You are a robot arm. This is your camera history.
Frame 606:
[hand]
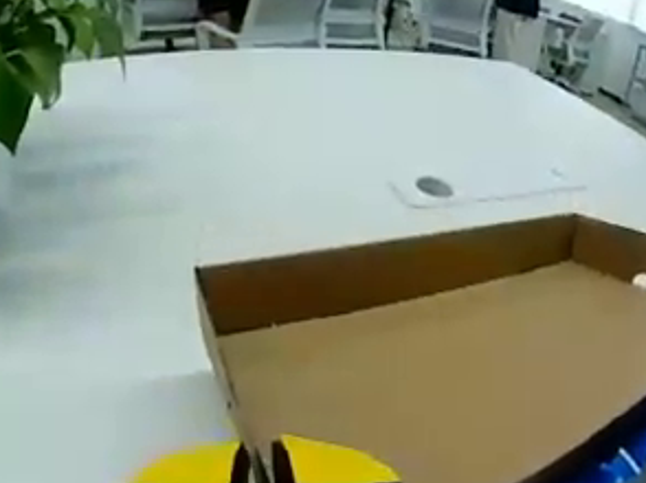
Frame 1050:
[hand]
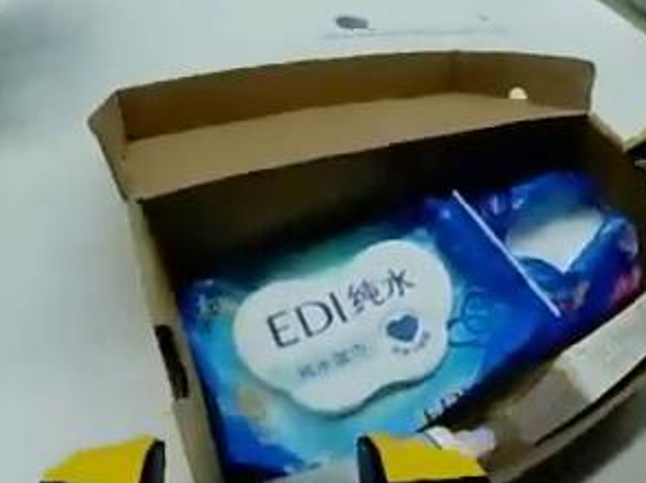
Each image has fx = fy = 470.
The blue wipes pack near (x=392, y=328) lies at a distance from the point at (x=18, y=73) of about 0.461 m.
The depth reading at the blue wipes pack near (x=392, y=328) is 0.216 m.
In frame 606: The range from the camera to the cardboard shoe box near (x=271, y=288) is 0.230 m.
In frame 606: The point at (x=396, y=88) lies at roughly 0.757 m from the camera.
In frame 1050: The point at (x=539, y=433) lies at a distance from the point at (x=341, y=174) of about 0.164 m.
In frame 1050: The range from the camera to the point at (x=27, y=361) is 0.217 m.
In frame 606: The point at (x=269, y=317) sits 0.234 m from the camera.
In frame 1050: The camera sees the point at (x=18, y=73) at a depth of 0.400 m.
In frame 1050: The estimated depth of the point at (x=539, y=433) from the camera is 0.201 m.
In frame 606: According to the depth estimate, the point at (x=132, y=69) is 0.738 m from the camera.
